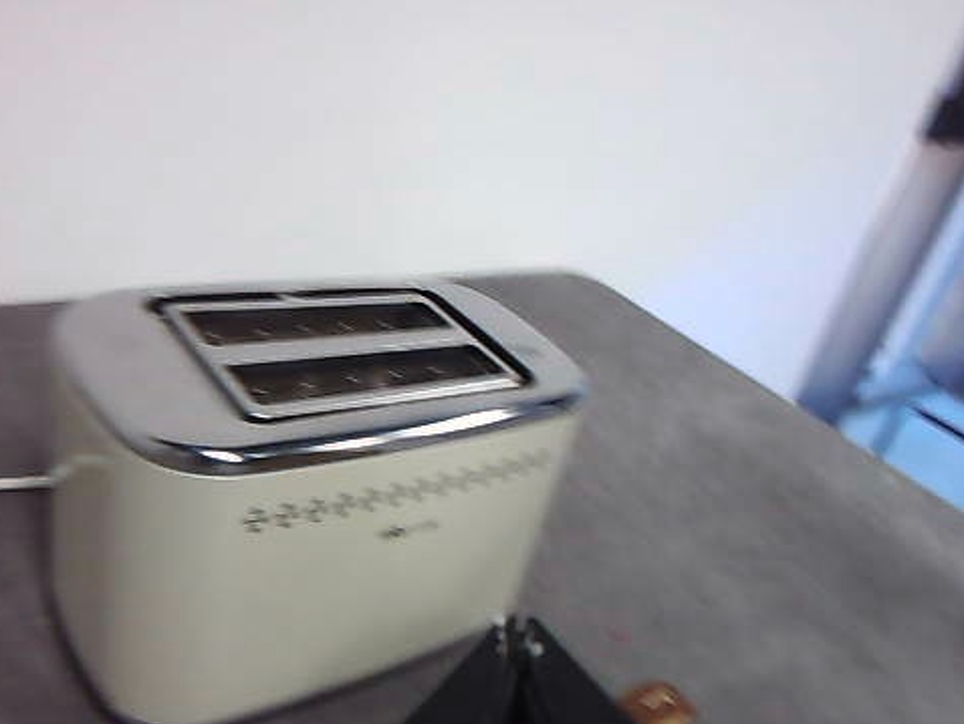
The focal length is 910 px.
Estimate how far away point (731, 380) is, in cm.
101.2
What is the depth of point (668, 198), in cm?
124.8
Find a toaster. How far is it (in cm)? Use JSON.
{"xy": [301, 545], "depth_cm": 40.0}
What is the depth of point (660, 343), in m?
1.045
